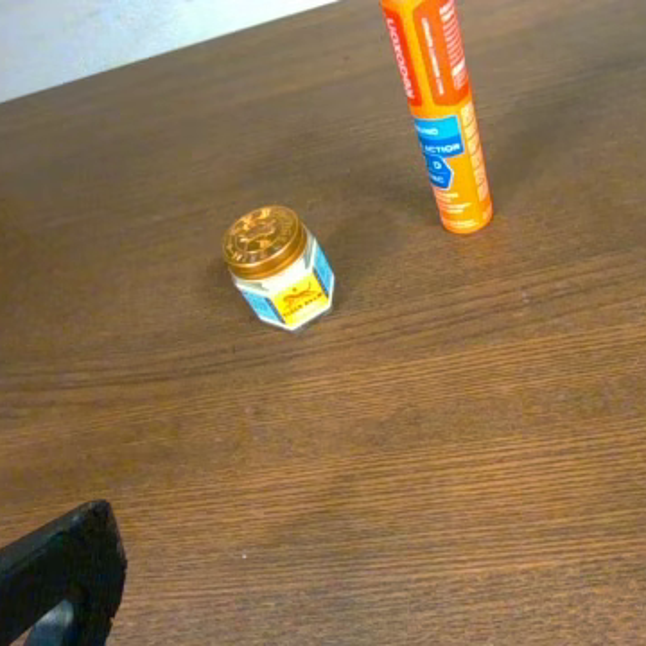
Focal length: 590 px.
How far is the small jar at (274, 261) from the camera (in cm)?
28.1
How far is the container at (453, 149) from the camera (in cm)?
26.0
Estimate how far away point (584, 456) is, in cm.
21.7
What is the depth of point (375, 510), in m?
0.23
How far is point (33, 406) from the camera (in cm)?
31.0
